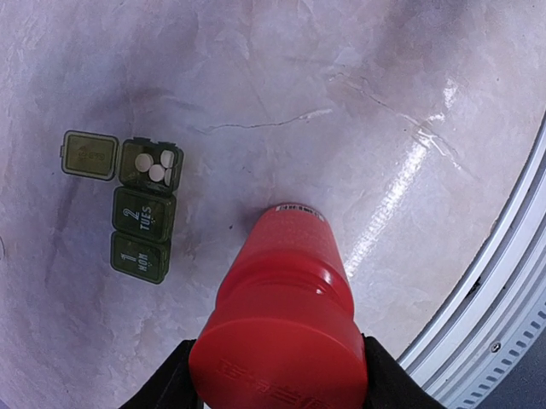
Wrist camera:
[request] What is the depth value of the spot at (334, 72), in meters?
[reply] 0.167 meters
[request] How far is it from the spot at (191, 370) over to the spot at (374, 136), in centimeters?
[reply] 15.6 centimeters
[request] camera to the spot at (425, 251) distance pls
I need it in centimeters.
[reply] 18.4 centimeters
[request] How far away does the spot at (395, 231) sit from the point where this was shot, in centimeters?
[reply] 18.3 centimeters
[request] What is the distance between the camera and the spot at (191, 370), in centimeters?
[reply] 7.6 centimeters
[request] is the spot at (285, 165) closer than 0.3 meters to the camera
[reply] yes
